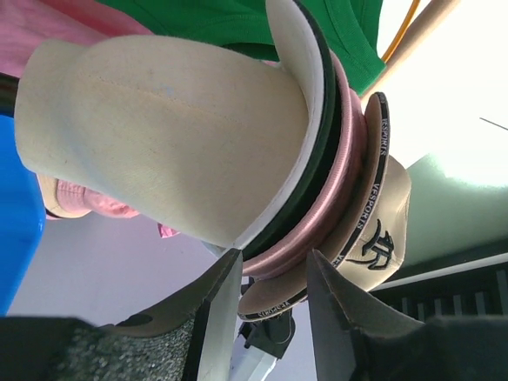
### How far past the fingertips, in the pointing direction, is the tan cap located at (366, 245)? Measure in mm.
56mm more.

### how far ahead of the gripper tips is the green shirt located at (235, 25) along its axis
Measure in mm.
252mm from the fingertips.

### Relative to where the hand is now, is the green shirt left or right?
Left, that's it.

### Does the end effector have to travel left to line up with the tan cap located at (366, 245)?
No.

